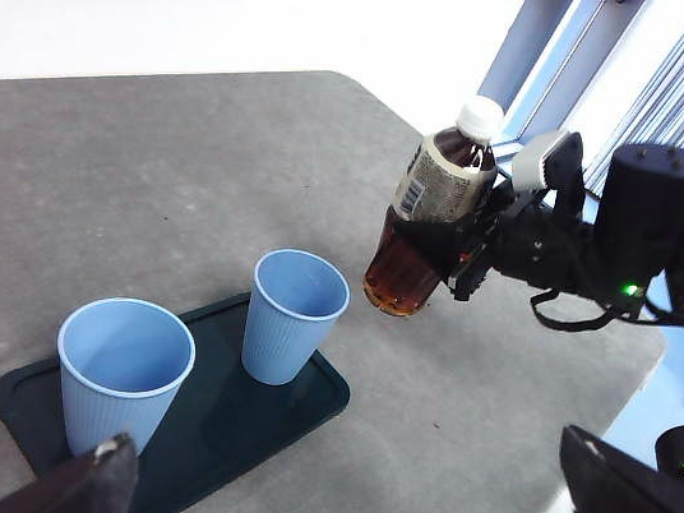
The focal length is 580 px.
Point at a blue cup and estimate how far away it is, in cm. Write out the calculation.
Location: (299, 296)
Edges: (285, 383), (307, 253)
Size in pixels = sqrt((307 - 285)^2 + (383 - 253)^2) = 132 px
True size ≈ 12.3 cm
Depth = focal length * true size / size in pixels = 580 * 12.3 / 132 = 54.0 cm
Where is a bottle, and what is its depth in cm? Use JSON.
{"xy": [449, 178], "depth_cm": 48.3}
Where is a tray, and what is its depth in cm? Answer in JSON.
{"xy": [229, 421], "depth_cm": 49.4}
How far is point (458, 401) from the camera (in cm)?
62.7
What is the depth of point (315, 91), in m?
1.044
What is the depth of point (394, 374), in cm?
61.8
